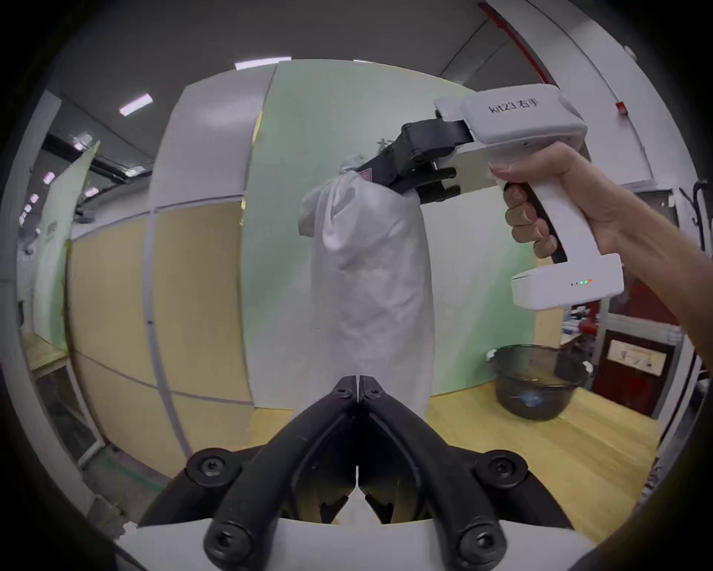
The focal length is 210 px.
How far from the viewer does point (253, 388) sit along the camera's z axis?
0.564 meters

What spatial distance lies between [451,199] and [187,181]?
90.7cm

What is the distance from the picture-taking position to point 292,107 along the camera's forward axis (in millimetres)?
538

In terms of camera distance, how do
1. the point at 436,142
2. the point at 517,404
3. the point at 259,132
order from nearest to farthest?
the point at 436,142 → the point at 517,404 → the point at 259,132

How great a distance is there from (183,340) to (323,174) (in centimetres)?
70.1

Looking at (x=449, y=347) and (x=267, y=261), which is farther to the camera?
(x=449, y=347)

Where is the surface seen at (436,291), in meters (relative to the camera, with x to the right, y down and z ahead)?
(0.253, 0.016, 0.639)

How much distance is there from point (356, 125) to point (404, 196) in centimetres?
62.1

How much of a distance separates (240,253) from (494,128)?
24.43 inches

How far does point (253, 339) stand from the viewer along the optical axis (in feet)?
1.839

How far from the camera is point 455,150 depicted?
11.7 centimetres

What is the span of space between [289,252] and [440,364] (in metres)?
0.600

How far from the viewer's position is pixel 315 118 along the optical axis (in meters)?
0.554

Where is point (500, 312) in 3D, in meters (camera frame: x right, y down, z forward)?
(0.544, 0.098, 0.678)

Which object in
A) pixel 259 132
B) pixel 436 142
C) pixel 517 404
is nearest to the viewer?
pixel 436 142

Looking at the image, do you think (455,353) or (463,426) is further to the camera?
(455,353)

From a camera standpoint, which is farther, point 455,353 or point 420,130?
point 455,353

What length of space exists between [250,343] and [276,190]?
45.7 centimetres

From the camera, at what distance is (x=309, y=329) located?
583 millimetres

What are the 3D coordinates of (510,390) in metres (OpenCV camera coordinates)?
(0.475, 0.323, 0.489)

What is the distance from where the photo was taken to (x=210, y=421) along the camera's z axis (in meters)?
0.550

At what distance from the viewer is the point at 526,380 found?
16.53 inches

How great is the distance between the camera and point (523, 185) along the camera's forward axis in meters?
0.110
